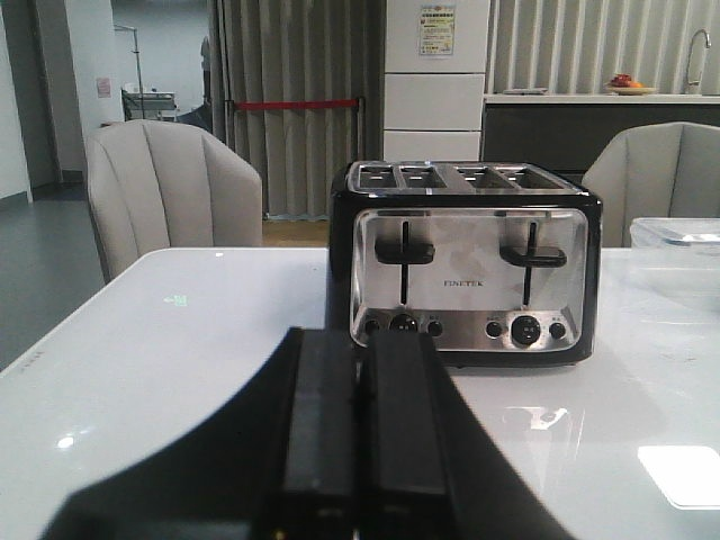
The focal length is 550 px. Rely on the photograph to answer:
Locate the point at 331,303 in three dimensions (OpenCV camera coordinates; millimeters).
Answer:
(-29, 56, 532)

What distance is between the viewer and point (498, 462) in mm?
79

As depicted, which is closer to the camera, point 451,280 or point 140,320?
point 451,280

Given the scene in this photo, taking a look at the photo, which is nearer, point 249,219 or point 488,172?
point 488,172

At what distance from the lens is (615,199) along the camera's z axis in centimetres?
165.9

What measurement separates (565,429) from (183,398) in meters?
0.327

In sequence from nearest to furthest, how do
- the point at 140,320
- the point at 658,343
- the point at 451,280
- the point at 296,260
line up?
the point at 451,280 < the point at 658,343 < the point at 140,320 < the point at 296,260

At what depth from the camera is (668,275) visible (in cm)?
75.5

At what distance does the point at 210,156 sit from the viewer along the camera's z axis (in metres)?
1.634

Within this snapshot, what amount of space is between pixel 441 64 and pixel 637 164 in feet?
6.042

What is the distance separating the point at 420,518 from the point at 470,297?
46.3 cm

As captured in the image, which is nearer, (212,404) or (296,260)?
(212,404)

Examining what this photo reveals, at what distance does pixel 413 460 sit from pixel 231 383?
47.4 centimetres

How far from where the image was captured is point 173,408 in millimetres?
479

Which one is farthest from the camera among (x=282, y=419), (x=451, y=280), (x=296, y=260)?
(x=296, y=260)

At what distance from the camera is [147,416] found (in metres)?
0.468

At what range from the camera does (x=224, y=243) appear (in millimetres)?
1679

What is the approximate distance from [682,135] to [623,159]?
0.180 metres

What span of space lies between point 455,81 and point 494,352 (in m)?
3.002

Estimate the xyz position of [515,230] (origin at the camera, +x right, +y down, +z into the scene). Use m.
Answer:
(0.141, -0.014, 0.502)

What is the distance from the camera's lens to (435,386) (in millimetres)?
97

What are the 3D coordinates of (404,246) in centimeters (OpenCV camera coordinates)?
(4.0, 0.2, 50.2)

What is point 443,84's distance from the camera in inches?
129.95
